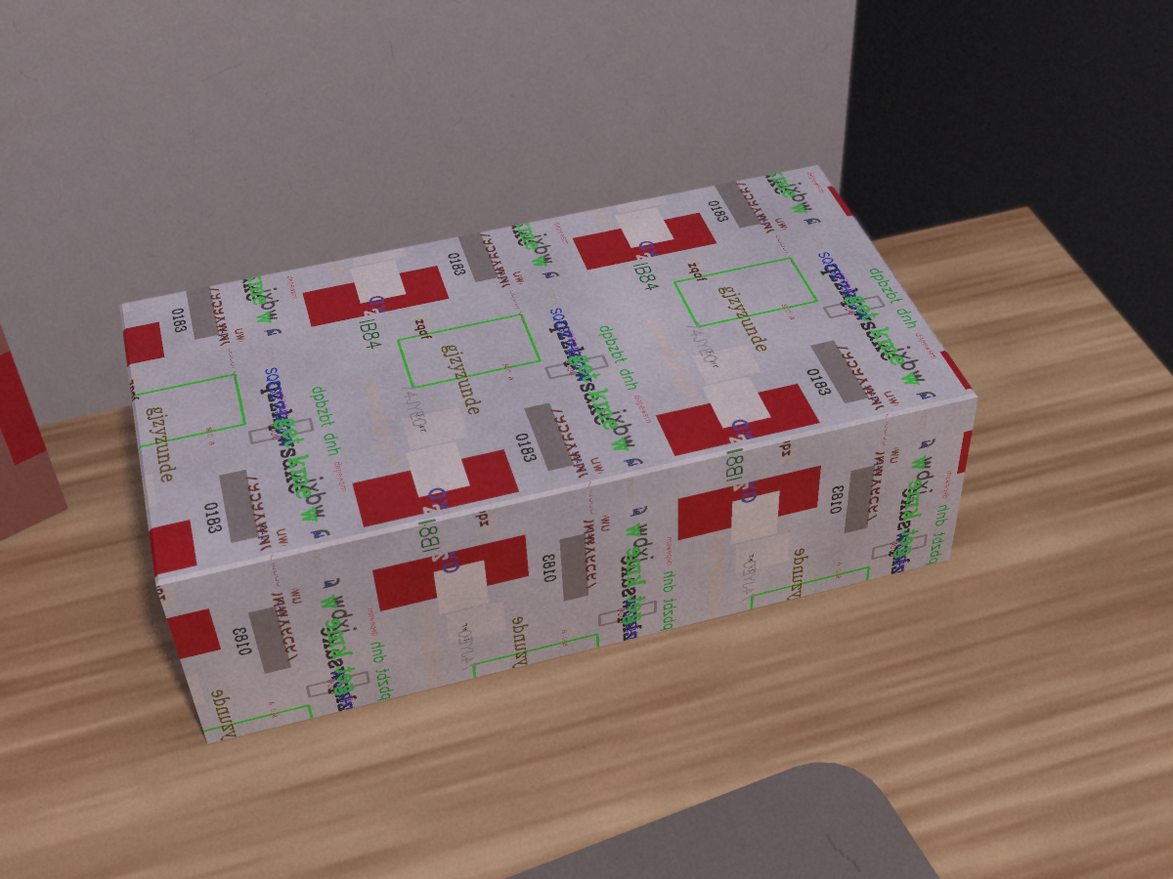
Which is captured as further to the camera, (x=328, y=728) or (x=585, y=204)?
(x=585, y=204)

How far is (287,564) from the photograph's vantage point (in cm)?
34.3

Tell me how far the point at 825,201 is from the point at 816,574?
9.7 centimetres

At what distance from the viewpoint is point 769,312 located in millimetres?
391

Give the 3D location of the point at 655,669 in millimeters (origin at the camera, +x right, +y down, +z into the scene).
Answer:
(16, 54, 387)

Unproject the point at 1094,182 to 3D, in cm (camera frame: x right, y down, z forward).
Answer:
(62.2, -31.5, 202.1)

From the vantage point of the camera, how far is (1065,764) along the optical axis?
14.32 inches

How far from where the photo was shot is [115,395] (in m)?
0.65

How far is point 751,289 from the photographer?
39.8 cm

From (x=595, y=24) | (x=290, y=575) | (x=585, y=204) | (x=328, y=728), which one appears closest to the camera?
(x=290, y=575)

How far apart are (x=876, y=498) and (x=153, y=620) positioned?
17.7 centimetres

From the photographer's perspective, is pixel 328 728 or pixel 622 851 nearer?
pixel 622 851

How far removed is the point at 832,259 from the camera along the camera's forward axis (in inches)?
15.95

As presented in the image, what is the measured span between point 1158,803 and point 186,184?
399mm

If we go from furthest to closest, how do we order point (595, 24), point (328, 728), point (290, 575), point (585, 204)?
point (585, 204) → point (595, 24) → point (328, 728) → point (290, 575)

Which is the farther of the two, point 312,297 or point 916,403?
point 312,297

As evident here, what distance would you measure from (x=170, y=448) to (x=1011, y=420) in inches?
8.68

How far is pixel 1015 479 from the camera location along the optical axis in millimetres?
427

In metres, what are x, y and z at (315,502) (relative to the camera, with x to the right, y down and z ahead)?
(-0.058, 0.013, 0.351)

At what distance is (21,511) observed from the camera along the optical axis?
42.1 cm

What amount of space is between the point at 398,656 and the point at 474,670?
0.02 metres

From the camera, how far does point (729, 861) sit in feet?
1.14

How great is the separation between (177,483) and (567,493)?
0.277 ft
